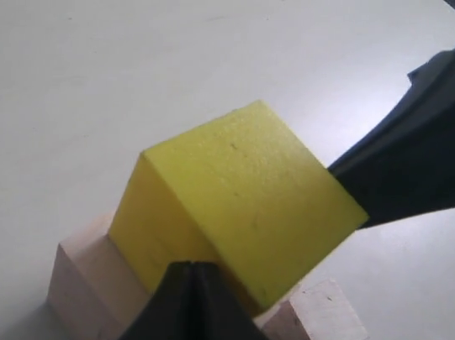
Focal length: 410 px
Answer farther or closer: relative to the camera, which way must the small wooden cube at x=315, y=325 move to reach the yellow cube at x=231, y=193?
closer

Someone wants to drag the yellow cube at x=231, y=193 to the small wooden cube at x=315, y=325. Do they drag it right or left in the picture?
right

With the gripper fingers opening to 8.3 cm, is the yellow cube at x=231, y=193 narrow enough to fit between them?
yes

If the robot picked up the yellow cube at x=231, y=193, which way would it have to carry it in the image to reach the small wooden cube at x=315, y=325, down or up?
down

